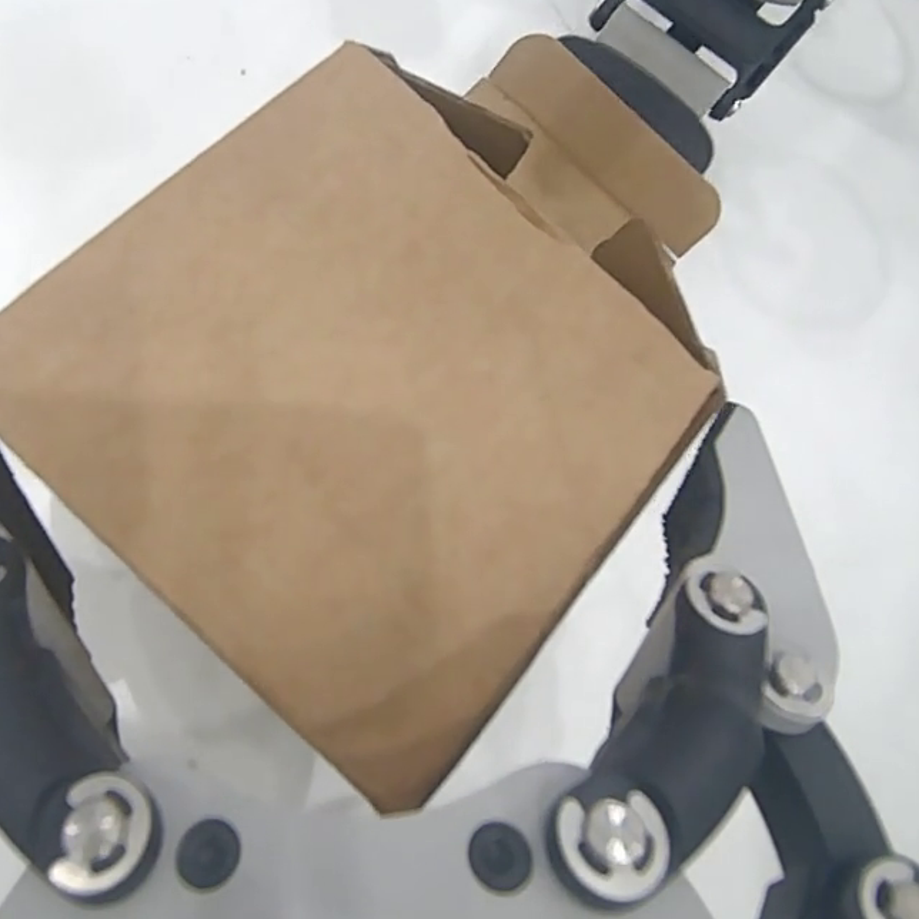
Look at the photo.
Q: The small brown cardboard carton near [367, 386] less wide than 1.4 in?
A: no
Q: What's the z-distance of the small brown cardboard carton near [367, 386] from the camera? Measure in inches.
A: about 3.8 in
